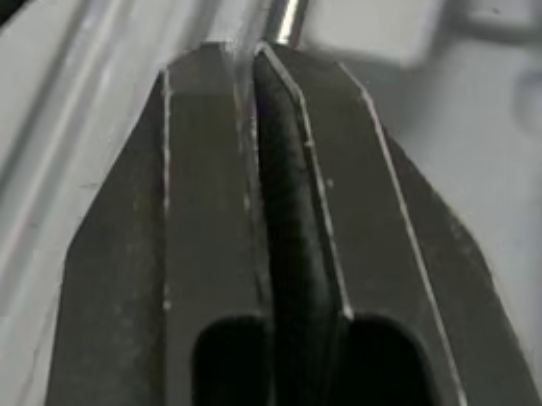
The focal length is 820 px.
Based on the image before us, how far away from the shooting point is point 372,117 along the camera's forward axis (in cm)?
8.5

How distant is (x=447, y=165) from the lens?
11.4 cm

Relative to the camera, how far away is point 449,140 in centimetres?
11.6

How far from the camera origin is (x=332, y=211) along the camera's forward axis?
0.067 meters

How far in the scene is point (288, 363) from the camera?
71 millimetres

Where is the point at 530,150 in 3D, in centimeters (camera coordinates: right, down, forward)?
(3.6, -0.7, 11.5)

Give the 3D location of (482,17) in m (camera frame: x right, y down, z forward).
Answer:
(0.031, -0.028, 0.121)

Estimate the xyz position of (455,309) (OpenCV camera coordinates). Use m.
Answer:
(0.014, 0.008, 0.064)

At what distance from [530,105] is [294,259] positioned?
2.47 inches

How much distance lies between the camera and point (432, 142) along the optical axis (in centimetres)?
11.5

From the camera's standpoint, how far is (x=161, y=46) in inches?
3.87

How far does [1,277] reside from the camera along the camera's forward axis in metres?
0.085

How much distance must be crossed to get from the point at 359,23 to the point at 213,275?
55 mm

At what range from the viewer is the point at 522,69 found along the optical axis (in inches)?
4.75

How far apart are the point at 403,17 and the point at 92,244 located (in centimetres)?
5.6
